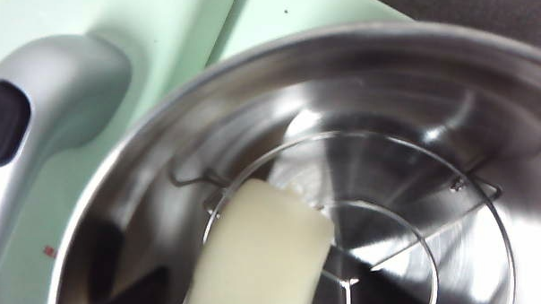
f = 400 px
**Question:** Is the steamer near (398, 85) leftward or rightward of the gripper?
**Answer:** I'd say right.

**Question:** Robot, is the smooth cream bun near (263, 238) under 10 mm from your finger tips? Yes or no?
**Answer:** No.

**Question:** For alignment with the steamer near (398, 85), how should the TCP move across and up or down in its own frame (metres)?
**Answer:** The gripper should go 0.036 m right and 0.057 m up.

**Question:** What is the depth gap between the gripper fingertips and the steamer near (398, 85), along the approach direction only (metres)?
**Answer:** 0.009 m along the approach axis.

